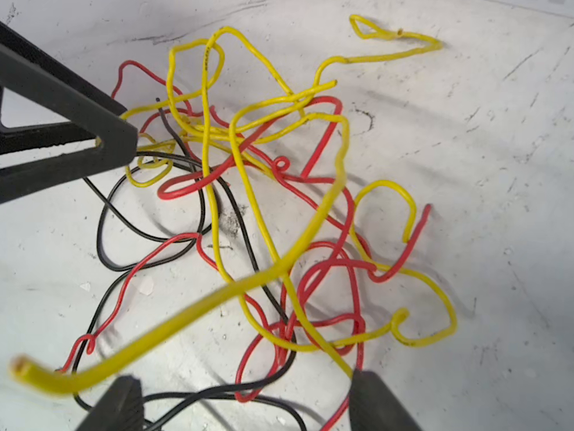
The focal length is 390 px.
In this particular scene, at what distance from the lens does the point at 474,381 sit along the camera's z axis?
0.603 ft

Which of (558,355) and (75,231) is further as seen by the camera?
(75,231)

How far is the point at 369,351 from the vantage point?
19.7cm

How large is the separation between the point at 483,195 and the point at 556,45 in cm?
8.0

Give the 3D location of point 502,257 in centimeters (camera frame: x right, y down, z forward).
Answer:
(9.4, 1.6, 19.0)

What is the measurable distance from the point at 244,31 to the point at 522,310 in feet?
0.71

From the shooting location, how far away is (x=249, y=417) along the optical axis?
0.676 feet

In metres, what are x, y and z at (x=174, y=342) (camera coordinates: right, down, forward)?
(-0.066, 0.066, 0.226)

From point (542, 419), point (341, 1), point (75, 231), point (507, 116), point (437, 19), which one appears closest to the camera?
point (542, 419)

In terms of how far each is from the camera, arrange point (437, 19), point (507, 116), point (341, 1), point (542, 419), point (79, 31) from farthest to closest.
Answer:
point (79, 31)
point (341, 1)
point (437, 19)
point (507, 116)
point (542, 419)

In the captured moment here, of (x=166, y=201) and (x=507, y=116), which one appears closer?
(x=507, y=116)

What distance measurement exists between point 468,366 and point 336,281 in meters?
0.06

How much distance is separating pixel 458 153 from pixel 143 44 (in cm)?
23.3

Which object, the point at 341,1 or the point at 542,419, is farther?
the point at 341,1

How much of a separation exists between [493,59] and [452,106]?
0.03 m

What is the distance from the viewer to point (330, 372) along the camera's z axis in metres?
0.20

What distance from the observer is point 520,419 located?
17.8cm

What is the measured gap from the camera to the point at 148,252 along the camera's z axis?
243 millimetres

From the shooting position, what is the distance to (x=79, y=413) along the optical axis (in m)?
0.23

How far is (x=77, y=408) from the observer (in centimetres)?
23.4

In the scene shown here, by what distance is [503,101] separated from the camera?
0.20 m

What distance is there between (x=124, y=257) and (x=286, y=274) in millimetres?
114

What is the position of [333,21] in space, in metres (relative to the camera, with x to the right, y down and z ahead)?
(0.028, -0.115, 0.240)
